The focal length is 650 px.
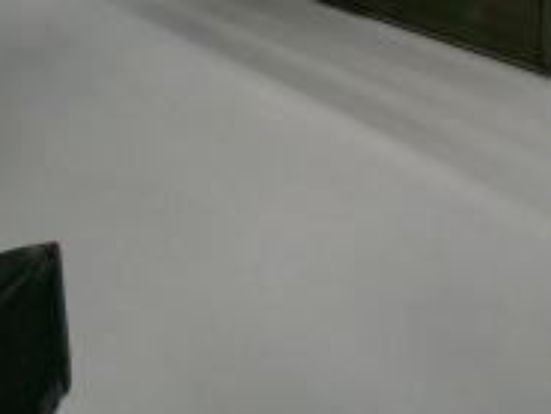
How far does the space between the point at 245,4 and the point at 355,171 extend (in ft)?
0.515

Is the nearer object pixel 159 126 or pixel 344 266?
pixel 344 266

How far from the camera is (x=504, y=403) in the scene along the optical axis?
0.506 feet

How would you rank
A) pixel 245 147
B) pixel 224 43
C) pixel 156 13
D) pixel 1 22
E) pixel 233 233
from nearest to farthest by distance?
pixel 233 233
pixel 245 147
pixel 224 43
pixel 156 13
pixel 1 22

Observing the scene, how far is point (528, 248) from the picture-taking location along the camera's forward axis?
0.186 meters

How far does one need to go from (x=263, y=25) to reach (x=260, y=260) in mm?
158

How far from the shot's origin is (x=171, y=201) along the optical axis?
0.794 feet

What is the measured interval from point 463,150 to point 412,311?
7.1cm

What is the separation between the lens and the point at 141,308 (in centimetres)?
20.7

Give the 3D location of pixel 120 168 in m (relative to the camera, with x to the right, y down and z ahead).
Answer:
(-0.061, -0.015, 0.265)

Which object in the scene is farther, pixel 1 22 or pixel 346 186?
pixel 1 22

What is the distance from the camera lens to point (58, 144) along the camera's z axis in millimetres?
288

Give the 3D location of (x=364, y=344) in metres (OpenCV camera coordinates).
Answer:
(0.025, 0.038, 0.177)

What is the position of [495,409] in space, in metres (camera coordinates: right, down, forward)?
(0.054, 0.049, 0.154)

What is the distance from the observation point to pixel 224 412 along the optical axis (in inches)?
6.79

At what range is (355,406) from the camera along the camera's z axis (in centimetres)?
16.4

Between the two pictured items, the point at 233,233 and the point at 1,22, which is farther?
the point at 1,22

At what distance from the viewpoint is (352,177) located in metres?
0.228

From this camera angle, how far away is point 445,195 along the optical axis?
0.690 feet

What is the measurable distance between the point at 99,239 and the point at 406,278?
0.112 m

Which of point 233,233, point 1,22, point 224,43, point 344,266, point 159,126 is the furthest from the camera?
point 1,22

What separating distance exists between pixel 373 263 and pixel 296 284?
0.025m
